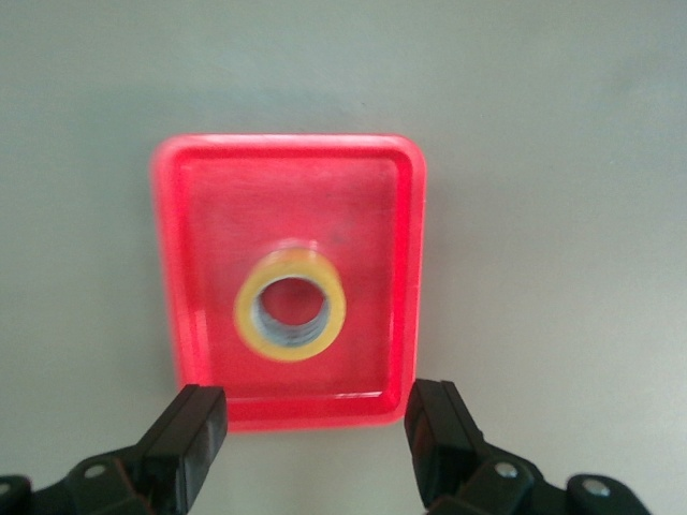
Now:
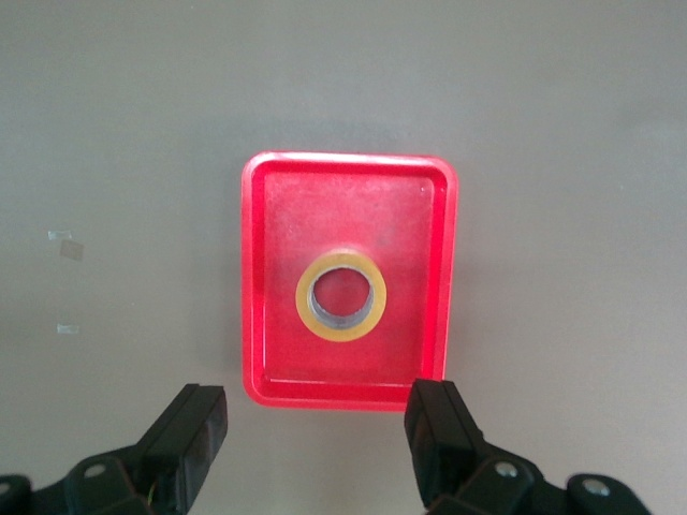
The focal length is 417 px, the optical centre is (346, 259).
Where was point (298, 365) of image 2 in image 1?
[247, 384]
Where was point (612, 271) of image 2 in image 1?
[599, 259]
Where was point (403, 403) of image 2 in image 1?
[369, 420]
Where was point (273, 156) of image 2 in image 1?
[193, 140]
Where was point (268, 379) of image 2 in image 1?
hidden
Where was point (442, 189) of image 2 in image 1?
[407, 173]
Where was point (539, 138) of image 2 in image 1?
[521, 107]
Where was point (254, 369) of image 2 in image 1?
hidden
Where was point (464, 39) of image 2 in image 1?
out of view
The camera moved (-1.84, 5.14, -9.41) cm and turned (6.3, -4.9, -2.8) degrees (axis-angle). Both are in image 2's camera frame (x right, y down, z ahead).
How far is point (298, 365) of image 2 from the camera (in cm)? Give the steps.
Match in image 1: (247, 384)
Lens distortion: small
Corrected for the turn = (247, 384) rotated by (-6.3, 4.9, 2.8) degrees = (274, 429)
Shift in y = 429 - 365 = 64 px
Pixels from centre = 429 - 259 = 170 px
Depth = (focal length * move down - pixels from centre * move ahead) / shift = (417 * 5.14 - 170 * (-9.41)) / 64 = (2143.38 - (-1599.7)) / 64 = 3743.08 / 64 = 58.5 cm
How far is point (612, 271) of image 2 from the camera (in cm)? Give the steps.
Match in image 1: (599, 259)
Lens distortion: small
Corrected for the turn = (599, 259) rotated by (-6.3, 4.9, 2.8) degrees = (651, 321)
Shift in y = 321 - 271 = 50 px
Pixels from centre = 321 - 259 = 62 px
Depth = (focal length * move down - pixels from centre * move ahead) / shift = (417 * 5.14 - 62 * (-9.41)) / 50 = (2143.38 - (-583.42)) / 50 = 2726.8 / 50 = 54.5 cm
